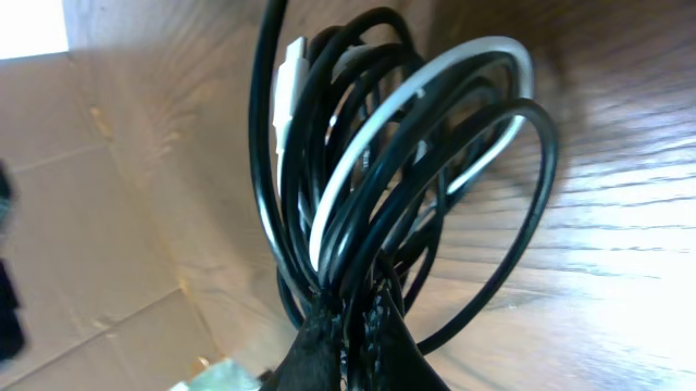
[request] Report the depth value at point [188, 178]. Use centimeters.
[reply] 46.9 cm
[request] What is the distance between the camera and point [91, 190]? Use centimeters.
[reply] 77.9 cm
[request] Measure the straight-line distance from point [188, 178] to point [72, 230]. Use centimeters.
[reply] 48.2 cm
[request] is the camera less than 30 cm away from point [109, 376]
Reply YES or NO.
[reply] NO
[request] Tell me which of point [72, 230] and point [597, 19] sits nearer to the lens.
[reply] point [597, 19]
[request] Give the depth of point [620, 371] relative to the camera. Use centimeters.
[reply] 13.7 cm
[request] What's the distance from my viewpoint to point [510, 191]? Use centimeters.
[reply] 14.1 cm
